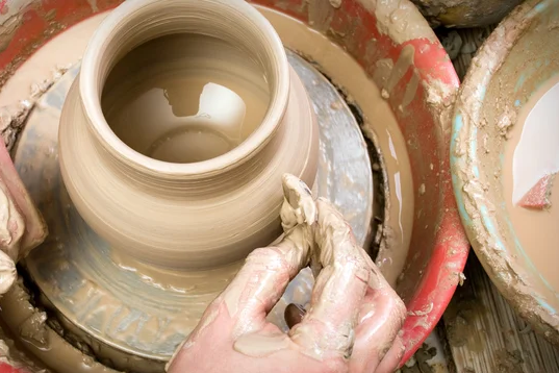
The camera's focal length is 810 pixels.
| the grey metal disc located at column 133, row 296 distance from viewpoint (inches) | 25.8 |
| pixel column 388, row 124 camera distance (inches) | 28.7 |
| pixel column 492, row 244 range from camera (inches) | 23.4 |
